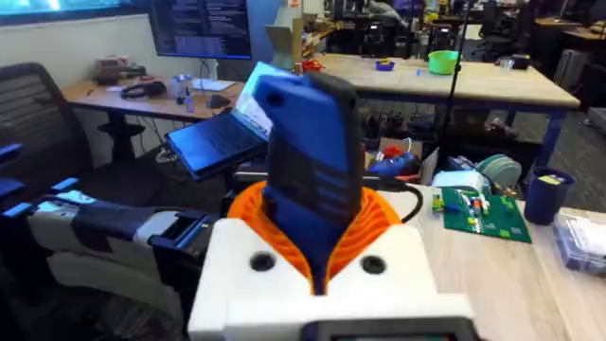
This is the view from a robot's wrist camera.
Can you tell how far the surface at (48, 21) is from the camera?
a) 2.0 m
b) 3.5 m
a
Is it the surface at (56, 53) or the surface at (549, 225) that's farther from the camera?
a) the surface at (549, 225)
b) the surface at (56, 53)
b
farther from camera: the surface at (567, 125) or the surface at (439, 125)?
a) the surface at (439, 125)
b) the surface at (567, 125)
b
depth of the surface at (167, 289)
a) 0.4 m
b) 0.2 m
a
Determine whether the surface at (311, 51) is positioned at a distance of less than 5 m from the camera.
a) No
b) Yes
b
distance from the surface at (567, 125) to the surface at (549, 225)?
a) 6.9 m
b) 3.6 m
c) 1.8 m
b
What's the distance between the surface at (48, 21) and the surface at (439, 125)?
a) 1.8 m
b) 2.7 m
b
